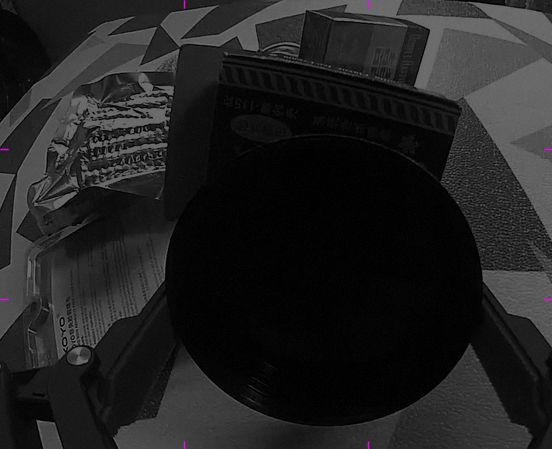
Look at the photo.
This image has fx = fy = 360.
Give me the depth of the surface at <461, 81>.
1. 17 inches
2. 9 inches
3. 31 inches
2
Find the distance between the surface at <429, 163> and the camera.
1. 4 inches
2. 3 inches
1
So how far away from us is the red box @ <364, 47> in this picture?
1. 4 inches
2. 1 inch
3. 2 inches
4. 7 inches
4
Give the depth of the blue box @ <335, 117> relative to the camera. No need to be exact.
4 inches
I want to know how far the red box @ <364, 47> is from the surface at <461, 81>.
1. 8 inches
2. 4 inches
2
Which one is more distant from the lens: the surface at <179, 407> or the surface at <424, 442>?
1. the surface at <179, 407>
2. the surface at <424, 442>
1
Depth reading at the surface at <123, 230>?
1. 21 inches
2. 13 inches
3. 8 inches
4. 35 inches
3
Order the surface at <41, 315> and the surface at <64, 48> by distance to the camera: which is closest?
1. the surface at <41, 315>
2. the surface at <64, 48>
1
